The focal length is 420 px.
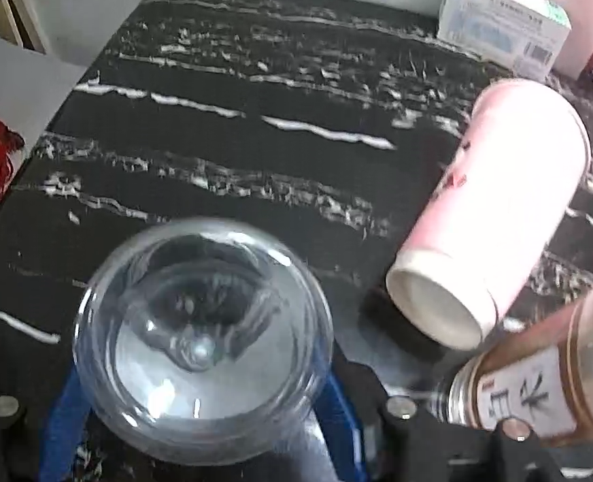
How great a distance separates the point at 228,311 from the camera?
0.094m

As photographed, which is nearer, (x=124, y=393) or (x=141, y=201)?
(x=124, y=393)

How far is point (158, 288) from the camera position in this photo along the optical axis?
9.2 centimetres

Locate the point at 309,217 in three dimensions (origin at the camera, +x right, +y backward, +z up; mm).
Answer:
(8, -256, 14)

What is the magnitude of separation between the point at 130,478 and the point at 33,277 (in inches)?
5.24

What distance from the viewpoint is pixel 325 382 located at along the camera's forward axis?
0.096 meters

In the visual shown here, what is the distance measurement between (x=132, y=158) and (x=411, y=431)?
0.248 metres

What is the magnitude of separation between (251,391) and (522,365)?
12.3 centimetres

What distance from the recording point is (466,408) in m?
0.190

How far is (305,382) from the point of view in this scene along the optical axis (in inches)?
3.69

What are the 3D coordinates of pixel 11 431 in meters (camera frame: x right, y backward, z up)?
(-0.052, -0.060, -0.038)

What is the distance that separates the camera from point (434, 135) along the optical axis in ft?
0.980

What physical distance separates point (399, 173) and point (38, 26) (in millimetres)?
887

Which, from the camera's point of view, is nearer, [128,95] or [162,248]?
[162,248]

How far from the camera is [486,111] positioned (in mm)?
227

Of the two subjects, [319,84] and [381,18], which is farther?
[381,18]

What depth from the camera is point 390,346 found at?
0.224 metres

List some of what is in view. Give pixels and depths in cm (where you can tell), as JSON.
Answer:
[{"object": "pink cup", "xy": [495, 212], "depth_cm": 18.6}, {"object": "white box", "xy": [502, 25], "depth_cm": 31.8}, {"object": "brown-labelled clear cup", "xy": [570, 355]}]
